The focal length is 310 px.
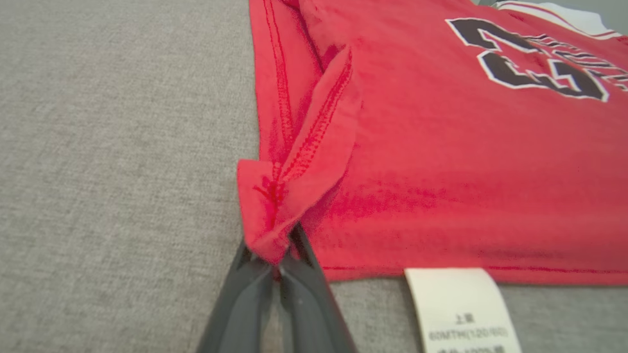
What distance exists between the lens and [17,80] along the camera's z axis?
0.475 feet

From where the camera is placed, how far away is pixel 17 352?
0.237 feet

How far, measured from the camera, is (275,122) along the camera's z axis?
14.5 centimetres

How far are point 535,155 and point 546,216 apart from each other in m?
0.034

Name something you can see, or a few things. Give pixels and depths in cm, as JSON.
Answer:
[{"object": "white care label", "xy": [465, 324], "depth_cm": 9.3}]

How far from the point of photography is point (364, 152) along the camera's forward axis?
135 millimetres

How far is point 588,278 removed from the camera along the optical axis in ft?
0.379

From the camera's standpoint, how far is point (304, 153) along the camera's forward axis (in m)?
0.125

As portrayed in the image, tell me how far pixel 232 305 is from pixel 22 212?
0.091 m

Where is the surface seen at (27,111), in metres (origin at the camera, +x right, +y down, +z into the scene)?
(-0.130, -0.030, 0.130)

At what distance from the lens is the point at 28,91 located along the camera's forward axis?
14.0 centimetres

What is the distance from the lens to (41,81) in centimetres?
14.6

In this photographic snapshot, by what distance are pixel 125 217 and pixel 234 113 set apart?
0.069 meters

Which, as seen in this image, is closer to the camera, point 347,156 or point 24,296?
point 24,296

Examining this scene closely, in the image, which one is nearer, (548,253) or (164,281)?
(164,281)

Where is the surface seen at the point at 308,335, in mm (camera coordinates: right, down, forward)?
(-1, 32, 62)

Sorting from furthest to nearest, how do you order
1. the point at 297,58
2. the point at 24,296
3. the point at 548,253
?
the point at 297,58 > the point at 548,253 > the point at 24,296

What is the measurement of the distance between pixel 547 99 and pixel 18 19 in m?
0.334
